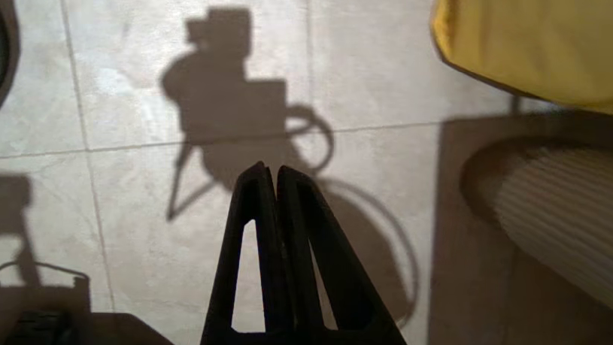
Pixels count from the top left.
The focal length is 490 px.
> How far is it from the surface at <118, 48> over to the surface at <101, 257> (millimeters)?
About 290 mm
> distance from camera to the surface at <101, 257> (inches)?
About 25.6 in
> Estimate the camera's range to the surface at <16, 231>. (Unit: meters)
About 0.618 m
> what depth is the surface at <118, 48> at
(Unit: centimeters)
About 58.6 cm
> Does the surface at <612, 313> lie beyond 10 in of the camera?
Yes
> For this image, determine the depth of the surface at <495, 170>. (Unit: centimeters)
About 65.9 cm
